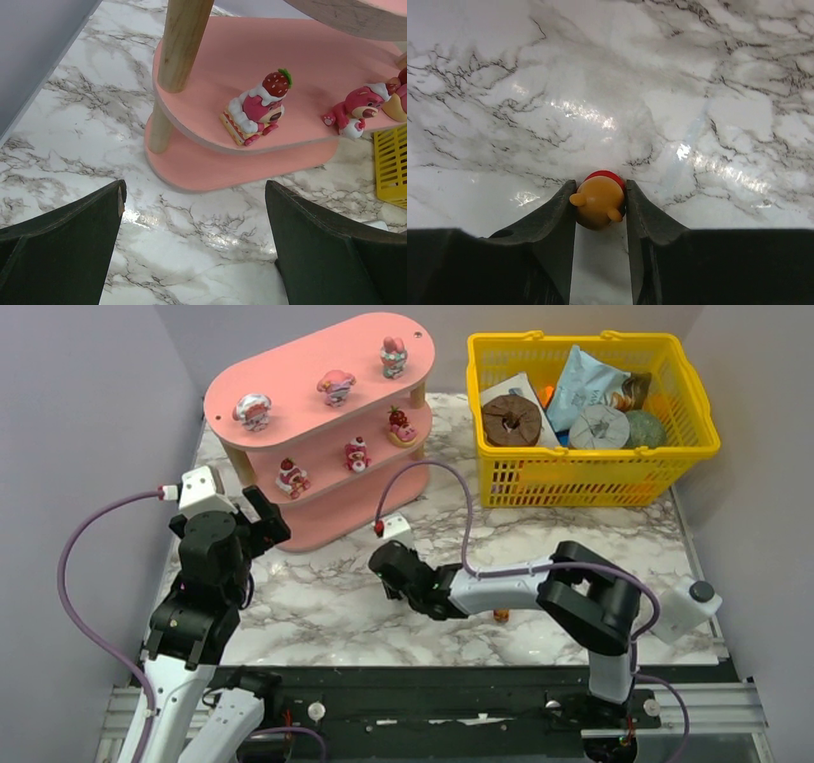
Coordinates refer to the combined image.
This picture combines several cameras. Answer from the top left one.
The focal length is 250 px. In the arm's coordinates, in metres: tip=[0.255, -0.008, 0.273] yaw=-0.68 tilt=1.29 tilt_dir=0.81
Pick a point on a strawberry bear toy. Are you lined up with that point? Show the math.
Strawberry bear toy: pixel (257, 108)
Going straight down, the gripper lands at: (155, 232)
Error right in the image ≈ 0.058 m
Error up in the image ≈ 0.078 m
Image right, in the arm's axes = (cos(yaw), sin(yaw)) = (cos(-0.68), sin(-0.68)) = (0.778, -0.629)
Image up, in the arm's axes = (-sin(yaw), cos(yaw)) = (0.629, 0.778)
Move = error right × image right + error up × image up = 0.058 × (0.778, -0.629) + 0.078 × (0.629, 0.778) = (0.094, 0.024) m
Goal = tip + move = (0.255, -0.008) + (0.094, 0.024) = (0.349, 0.016) m
Length of the move = √(0.094² + 0.024²) = 0.097 m
Lined up (within 0.02 m)? 0.097 ≥ 0.02, so no
